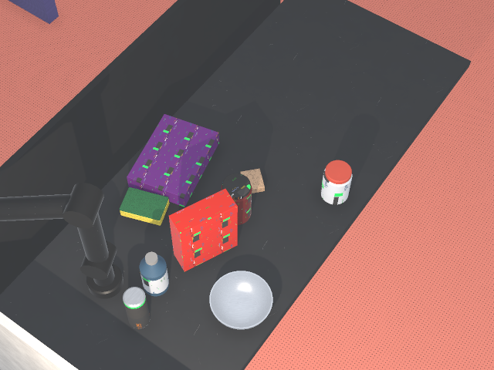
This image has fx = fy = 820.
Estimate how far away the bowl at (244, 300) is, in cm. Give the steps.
True size ~ 15.4 cm
Edge pixels: (209, 300), (272, 300)
Apparent size = 272 - 209 = 63 px
Depth = focal length * true size / apparent size = 820 * 15.4 / 63 = 200.4 cm
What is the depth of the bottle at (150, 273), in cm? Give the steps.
True size ~ 6.1 cm
Edge pixels: (141, 275), (166, 272)
Apparent size = sqrt((166 - 141)**2 + (275 - 272)**2) = 25 px
Depth = focal length * true size / apparent size = 820 * 6.1 / 25 = 200.1 cm
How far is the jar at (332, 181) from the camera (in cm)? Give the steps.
True size ~ 7.0 cm
Edge pixels: (323, 180), (349, 184)
Apparent size = sqrt((349 - 323)**2 + (184 - 180)**2) = 26 px
Depth = focal length * true size / apparent size = 820 * 7.0 / 26 = 220.8 cm
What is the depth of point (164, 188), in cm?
218.8
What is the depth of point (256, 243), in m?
2.158
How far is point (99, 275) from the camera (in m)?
1.967
